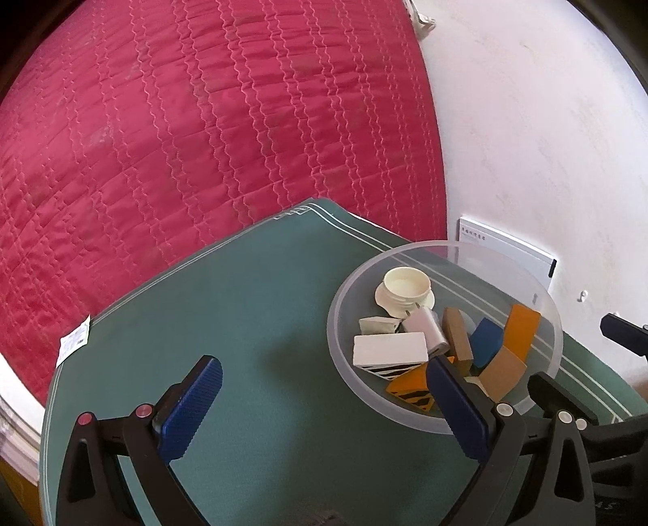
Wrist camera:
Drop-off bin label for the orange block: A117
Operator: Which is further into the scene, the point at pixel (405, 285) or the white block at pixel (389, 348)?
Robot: the point at pixel (405, 285)
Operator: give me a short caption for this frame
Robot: Gripper over a bowl of blocks
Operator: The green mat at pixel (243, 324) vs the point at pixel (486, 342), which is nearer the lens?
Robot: the point at pixel (486, 342)
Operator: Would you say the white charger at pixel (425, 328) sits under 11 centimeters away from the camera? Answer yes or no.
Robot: no
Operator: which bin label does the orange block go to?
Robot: A117
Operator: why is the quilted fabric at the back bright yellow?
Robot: It isn't yellow, the quilted fabric is a pinkish red.
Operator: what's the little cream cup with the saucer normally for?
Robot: It's for serving a hot drink such as tea or coffee.
